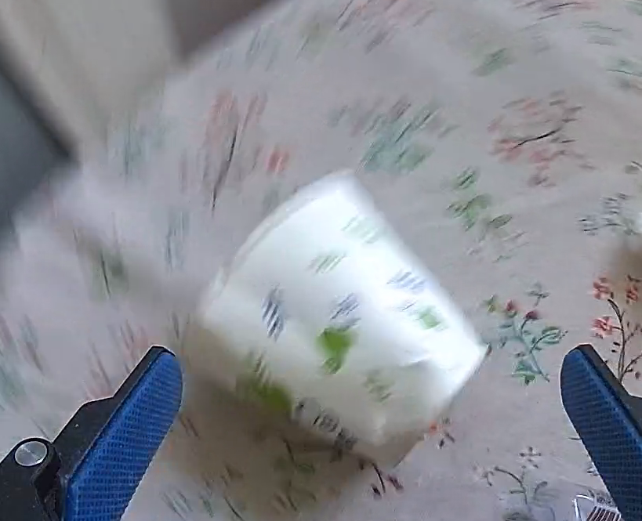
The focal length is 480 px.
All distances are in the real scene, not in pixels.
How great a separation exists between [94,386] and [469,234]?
0.577 feet

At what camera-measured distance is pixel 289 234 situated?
154 millimetres

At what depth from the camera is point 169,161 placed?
0.723 ft

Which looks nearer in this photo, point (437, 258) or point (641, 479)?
point (641, 479)

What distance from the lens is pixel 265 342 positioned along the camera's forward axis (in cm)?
14.8

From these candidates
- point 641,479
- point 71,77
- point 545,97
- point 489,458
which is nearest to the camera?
point 641,479

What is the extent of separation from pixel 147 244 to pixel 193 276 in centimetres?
2.7

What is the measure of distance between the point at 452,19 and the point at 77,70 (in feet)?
0.66

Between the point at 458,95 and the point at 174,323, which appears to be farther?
the point at 458,95

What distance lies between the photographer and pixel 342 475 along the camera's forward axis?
0.17 meters

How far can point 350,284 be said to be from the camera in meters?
0.15

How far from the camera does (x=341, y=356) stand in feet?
0.47

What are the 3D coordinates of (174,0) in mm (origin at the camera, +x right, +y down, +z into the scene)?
(-131, -217, 357)

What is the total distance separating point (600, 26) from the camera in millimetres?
235

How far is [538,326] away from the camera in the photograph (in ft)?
0.62

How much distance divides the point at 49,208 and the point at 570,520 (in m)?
0.27

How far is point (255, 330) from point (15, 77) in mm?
161

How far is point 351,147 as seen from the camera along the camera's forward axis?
0.22m

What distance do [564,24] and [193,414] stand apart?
28.5 cm

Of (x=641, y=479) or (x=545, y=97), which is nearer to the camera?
(x=641, y=479)

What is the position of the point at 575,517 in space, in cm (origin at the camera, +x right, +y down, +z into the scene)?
(10.3, 11.1, 16.2)

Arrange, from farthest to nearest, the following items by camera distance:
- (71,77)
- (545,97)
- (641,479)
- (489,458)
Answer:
(545,97) → (71,77) → (489,458) → (641,479)

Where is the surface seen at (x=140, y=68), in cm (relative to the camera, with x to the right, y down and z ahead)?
(-9.9, -10.0, 23.1)
